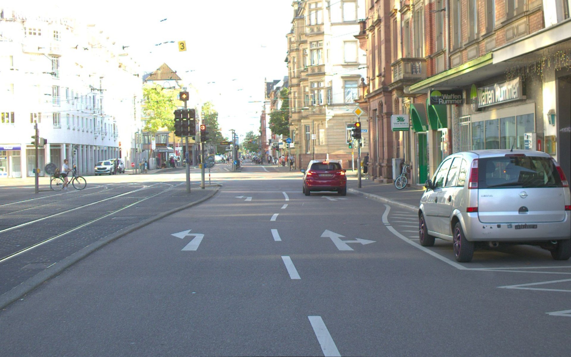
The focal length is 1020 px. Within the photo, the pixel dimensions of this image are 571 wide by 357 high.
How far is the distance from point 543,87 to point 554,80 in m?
0.88

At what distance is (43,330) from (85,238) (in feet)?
30.4

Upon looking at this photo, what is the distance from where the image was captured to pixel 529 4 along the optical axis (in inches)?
1059

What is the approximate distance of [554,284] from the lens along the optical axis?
1227 cm

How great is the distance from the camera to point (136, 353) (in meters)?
7.86

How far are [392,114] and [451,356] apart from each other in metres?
44.5

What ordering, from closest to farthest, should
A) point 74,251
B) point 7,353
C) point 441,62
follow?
point 7,353 < point 74,251 < point 441,62

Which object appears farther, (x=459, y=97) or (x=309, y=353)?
(x=459, y=97)

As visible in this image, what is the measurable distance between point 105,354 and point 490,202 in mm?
7853

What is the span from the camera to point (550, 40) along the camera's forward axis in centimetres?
2084

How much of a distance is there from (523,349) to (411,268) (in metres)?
5.92

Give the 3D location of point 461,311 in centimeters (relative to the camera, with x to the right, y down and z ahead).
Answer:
(178, 137, 1023)

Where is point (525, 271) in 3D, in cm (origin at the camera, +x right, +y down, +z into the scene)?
(324, 128, 1364)

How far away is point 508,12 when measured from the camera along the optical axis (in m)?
28.8

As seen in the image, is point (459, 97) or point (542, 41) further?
point (459, 97)

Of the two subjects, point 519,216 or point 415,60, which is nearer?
point 519,216

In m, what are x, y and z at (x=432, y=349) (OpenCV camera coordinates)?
(1.19, 1.39, 8.15)

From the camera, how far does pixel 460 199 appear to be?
49.7 feet

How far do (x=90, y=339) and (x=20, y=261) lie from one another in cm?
606

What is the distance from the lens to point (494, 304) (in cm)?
1071

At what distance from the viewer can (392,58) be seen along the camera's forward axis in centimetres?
5181

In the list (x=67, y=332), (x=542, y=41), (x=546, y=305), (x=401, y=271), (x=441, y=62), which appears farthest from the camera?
(x=441, y=62)

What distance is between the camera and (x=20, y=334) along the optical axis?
8606 mm
